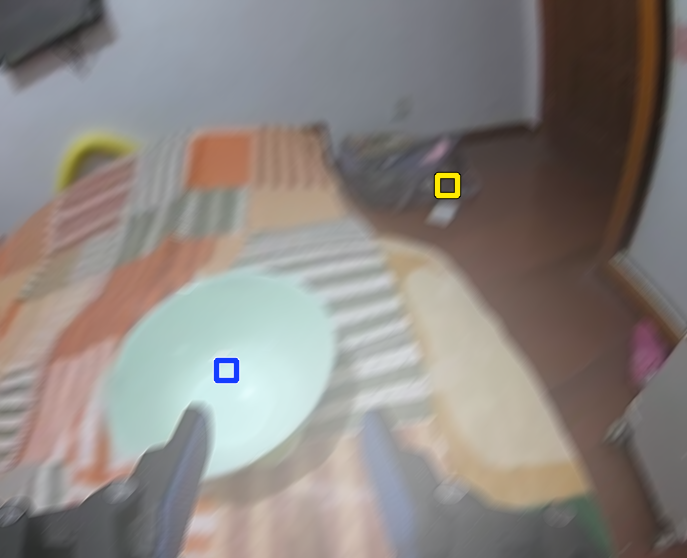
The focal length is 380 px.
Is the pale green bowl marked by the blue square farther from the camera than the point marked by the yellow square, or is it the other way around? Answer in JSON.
{"answer": "point marked by the yellow square"}
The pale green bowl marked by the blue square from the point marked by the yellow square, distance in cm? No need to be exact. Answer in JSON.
{"answer_cm": 132}
